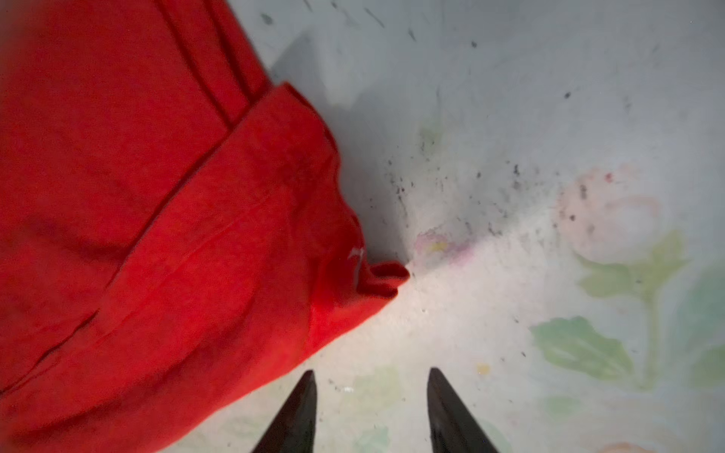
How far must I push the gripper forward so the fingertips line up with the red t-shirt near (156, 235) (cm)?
Around 5.1 cm to go.

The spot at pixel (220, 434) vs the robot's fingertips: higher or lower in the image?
In the image, the spot at pixel (220, 434) appears lower than the robot's fingertips.

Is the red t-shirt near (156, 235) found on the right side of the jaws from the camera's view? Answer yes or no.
no

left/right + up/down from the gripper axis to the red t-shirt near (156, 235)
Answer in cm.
Go 10.6 cm left and 3.0 cm up.

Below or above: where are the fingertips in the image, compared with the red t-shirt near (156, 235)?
The fingertips appear below the red t-shirt near (156, 235) in the image.

